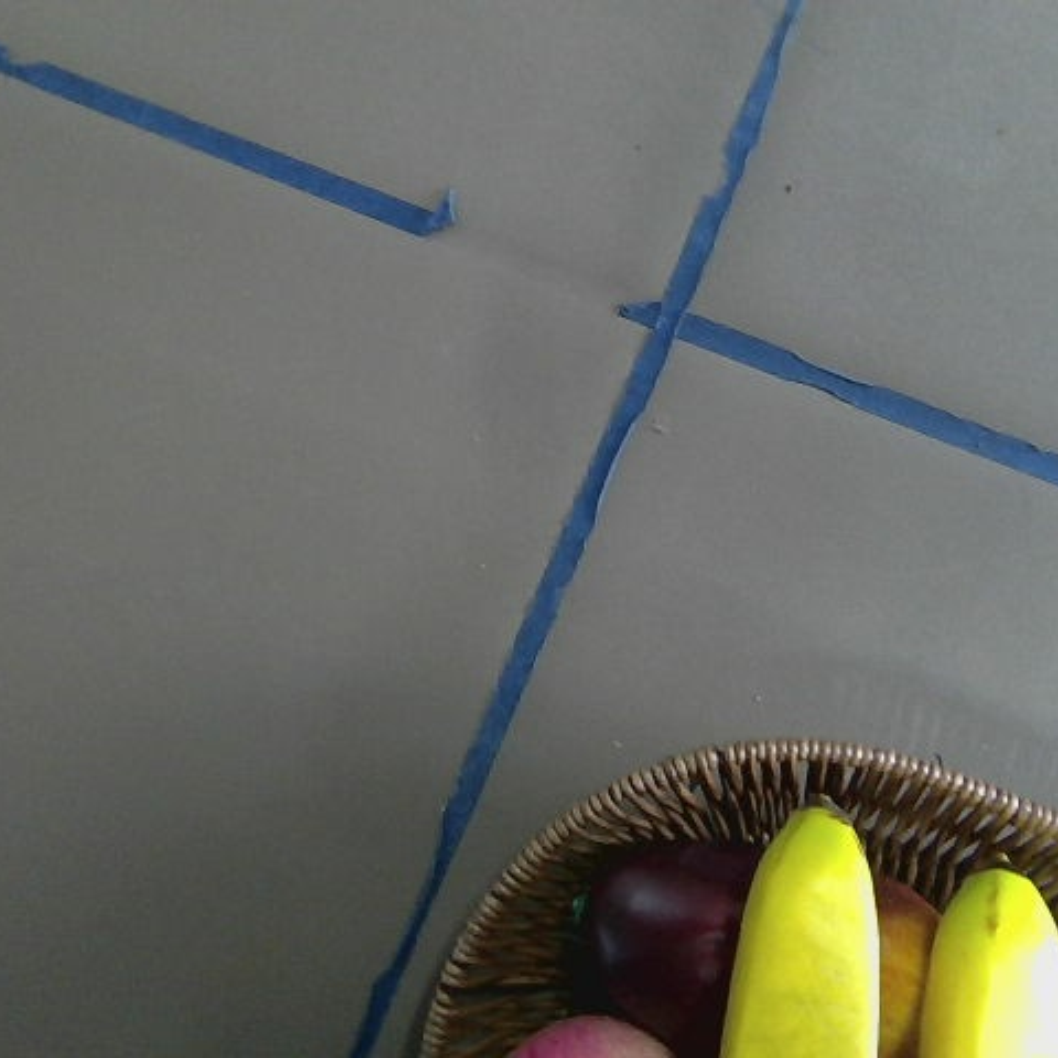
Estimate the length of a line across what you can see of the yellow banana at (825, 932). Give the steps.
Physical size ≈ 3.4 cm
Edges: (741, 932), (876, 932)
Apparent size = 876 - 741 = 135 px
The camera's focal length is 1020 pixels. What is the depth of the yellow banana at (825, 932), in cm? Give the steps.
Depth = focal length × physical size / apparent size = 1020 × 3.4 / 135 = 25.7 cm
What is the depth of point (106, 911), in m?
0.371
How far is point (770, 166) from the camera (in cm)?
35.5
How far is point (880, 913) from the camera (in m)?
0.297
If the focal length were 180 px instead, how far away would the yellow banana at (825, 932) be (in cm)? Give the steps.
Depth = focal length × physical size / apparent size = 180 × 3.4 / 135 = 4.5 cm
